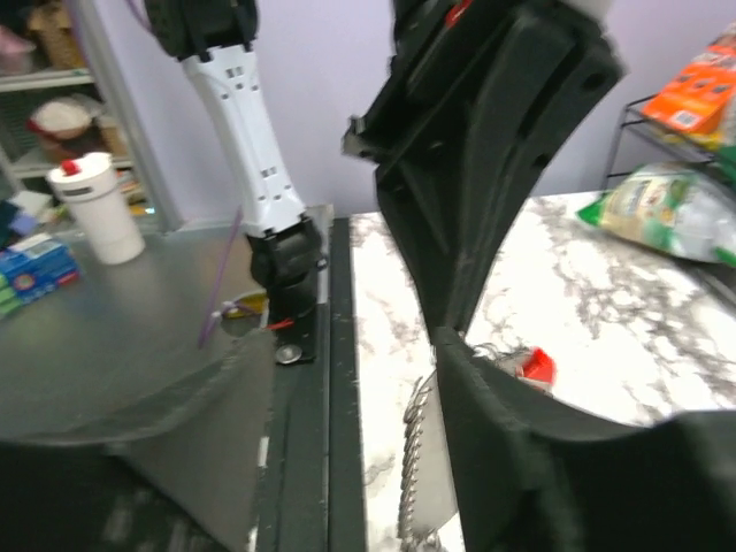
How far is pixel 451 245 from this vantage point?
18.1 centimetres

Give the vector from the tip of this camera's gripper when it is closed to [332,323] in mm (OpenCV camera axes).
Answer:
(-46, 42, 466)

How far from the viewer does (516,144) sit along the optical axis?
169mm

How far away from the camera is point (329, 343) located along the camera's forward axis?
23.08 inches

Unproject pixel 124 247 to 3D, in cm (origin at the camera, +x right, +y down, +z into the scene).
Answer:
(-41.1, -5.1, 74.9)

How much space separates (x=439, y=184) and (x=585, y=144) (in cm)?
74.5

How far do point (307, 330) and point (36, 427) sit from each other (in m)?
0.328

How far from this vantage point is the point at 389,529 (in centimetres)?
39.9

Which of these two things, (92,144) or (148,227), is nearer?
(148,227)

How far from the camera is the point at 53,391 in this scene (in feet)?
1.808

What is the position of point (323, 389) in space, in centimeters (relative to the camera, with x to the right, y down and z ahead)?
(-5.5, 12.9, 52.7)

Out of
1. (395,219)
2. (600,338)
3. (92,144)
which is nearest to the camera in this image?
(395,219)

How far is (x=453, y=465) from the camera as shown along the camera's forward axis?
11.4 centimetres

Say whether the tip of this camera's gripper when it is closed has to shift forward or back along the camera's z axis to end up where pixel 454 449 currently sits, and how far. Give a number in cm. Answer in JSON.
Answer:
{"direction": "back", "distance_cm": 3.8}

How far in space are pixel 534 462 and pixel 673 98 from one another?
2.481 feet

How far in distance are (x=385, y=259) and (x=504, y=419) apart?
0.647m

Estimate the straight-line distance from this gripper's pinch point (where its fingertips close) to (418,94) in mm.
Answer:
95

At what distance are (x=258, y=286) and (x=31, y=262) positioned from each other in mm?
342

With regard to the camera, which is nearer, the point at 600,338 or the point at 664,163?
the point at 600,338

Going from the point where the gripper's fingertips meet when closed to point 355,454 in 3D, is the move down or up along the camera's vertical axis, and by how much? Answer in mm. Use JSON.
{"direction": "down", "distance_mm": 160}

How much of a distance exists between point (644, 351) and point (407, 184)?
46.8cm

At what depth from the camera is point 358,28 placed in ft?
2.209

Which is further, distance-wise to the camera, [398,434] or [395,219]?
[398,434]

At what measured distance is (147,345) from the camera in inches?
23.72

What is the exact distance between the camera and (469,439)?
3.72 inches

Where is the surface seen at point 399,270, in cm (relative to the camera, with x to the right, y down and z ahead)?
(4.4, -1.2, 69.1)

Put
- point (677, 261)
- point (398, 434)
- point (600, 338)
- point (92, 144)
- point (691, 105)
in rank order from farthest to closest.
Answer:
point (92, 144)
point (677, 261)
point (691, 105)
point (600, 338)
point (398, 434)
